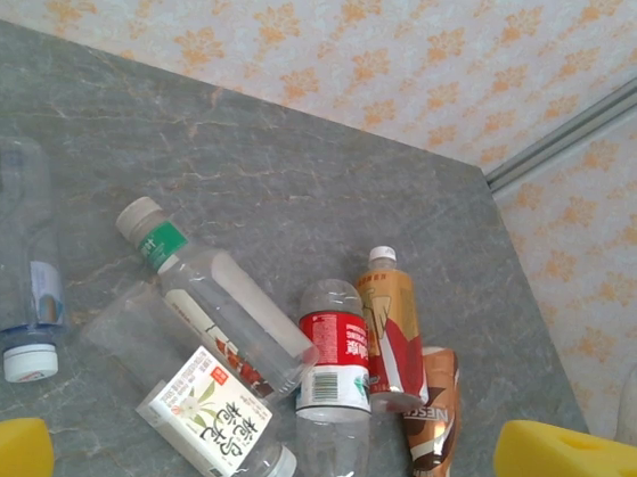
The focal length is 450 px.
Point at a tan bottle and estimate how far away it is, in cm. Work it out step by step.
Position in the image: (430, 426)
Edges: (405, 429), (457, 435)
Apparent size = sqrt((457 - 405)^2 + (435 - 429)^2) = 52 px
True size: about 5.0 cm
Depth = focal length * true size / apparent size = 450 * 5.0 / 52 = 43.3 cm
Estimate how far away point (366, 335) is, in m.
0.434
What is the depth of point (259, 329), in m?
0.367
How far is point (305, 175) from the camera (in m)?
0.572
